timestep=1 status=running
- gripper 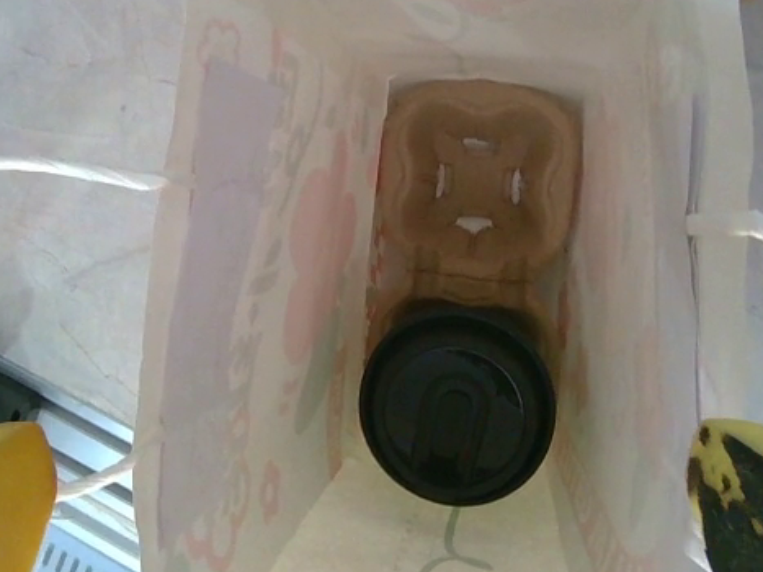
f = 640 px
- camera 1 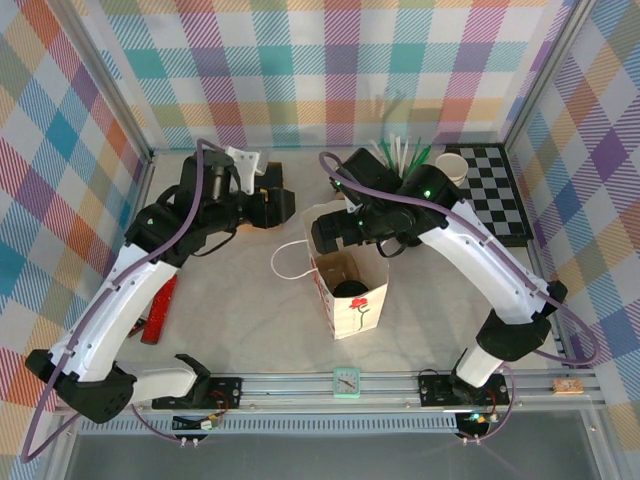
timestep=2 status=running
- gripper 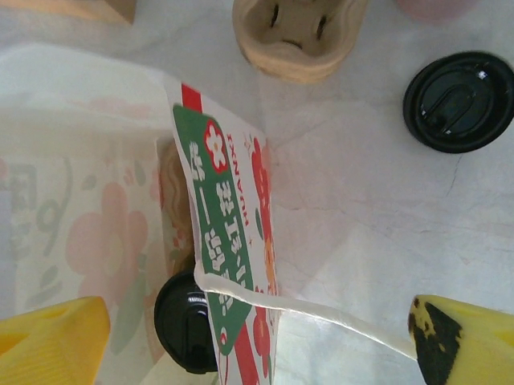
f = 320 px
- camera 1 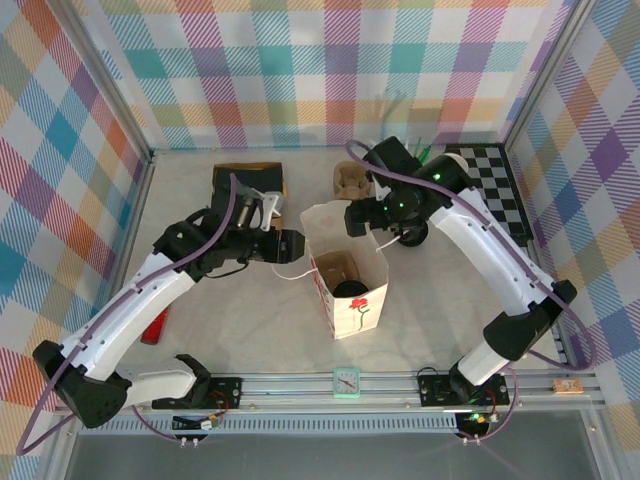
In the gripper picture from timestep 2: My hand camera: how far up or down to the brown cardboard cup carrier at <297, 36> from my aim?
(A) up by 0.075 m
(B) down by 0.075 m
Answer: A
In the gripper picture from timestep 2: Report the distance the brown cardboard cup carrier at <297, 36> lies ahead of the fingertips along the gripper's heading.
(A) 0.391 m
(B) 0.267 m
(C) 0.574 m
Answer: B
